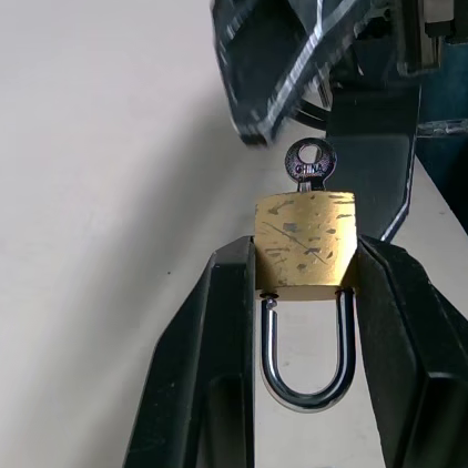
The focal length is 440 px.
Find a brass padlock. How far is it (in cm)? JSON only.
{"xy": [306, 237], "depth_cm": 9.4}
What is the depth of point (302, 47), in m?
0.068
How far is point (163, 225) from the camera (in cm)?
22.1
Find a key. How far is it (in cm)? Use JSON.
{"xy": [311, 165], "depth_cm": 10.7}
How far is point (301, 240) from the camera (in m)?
0.094
